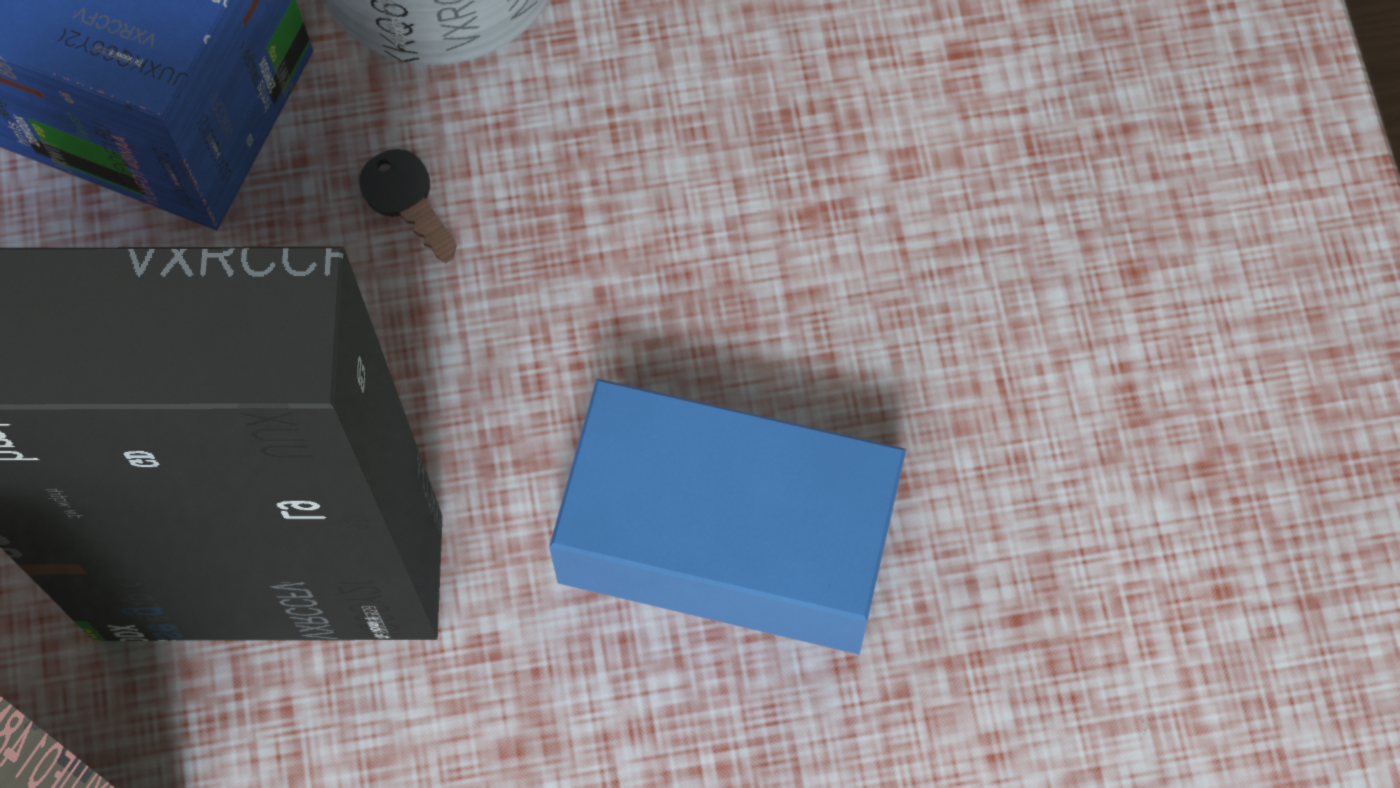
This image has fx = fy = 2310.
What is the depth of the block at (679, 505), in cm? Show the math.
True size: about 8.6 cm
Edge pixels: (568, 480), (882, 551)
Apparent size = sqrt((882 - 568)^2 + (551 - 480)^2) = 322 px
Depth = focal length * true size / apparent size = 2310 * 8.6 / 322 = 61.7 cm
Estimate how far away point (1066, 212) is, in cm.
68.4
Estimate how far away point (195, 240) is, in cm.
68.3
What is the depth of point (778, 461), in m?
0.618
